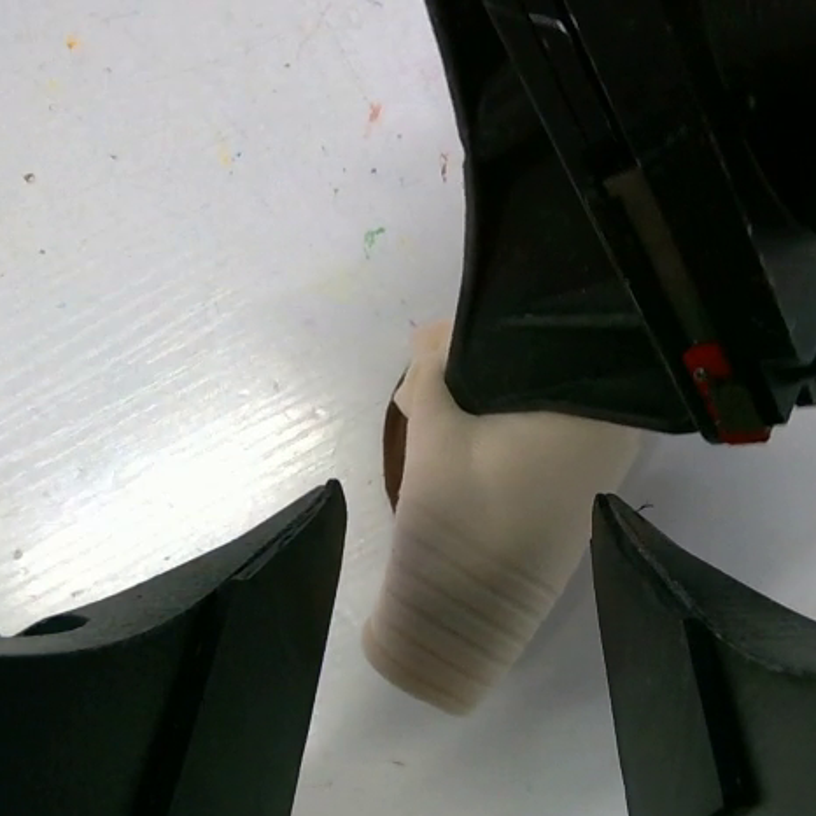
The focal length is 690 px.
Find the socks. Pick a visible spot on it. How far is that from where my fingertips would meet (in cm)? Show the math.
Where the fingertips would meet: pixel (467, 506), depth: about 14.9 cm
Socks: pixel (471, 578), depth: about 15.9 cm
Ahead = object depth - fingertip depth = 15.9 - 14.9 = 1.0 cm
Right of the fingertips: about 0.1 cm
Down from the fingertips: about 1.8 cm
Straight-line distance = sqrt(ahead^2 + right^2 + down^2) = sqrt(1.0^2 + 0.1^2 + 1.8^2) = 2.1 cm
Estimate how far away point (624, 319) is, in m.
0.13
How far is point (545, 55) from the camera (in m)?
0.09
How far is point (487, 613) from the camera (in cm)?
15.8
